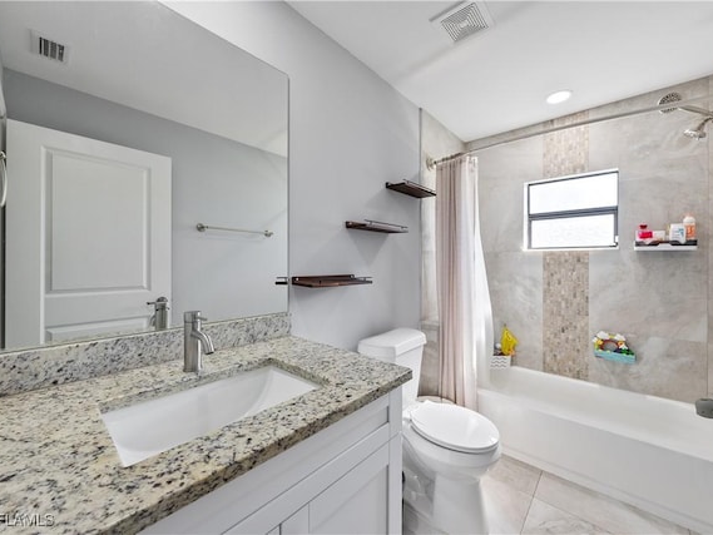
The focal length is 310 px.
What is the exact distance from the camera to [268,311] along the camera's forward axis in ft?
4.40

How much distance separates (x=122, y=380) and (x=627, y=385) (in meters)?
2.88

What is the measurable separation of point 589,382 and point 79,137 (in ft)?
10.1

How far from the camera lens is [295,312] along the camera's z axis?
1.46 m

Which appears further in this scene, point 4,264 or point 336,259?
point 336,259

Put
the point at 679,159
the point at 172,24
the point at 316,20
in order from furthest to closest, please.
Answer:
the point at 679,159 > the point at 316,20 > the point at 172,24

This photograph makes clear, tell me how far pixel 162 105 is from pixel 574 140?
106 inches

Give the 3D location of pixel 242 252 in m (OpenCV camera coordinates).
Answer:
(-0.46, -0.06, 1.28)

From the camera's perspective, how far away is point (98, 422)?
0.68 meters

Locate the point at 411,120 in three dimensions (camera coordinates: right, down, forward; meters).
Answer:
(0.40, -1.04, 2.21)

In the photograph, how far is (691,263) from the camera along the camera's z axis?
6.25 ft

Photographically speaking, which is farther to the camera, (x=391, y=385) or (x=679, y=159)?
(x=679, y=159)

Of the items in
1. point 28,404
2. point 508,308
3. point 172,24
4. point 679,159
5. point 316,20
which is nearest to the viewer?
point 28,404

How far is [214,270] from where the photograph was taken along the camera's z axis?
1214mm

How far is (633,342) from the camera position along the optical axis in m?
2.10

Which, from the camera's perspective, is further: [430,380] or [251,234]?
[430,380]

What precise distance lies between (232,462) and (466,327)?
5.87ft

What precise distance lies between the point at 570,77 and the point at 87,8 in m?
2.36

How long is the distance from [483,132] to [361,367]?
2.55m

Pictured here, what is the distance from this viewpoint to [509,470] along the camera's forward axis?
1.86m

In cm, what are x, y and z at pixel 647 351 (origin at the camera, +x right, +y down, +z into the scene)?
(199, 57, 205)

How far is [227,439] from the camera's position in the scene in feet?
2.02

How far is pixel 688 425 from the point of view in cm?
181
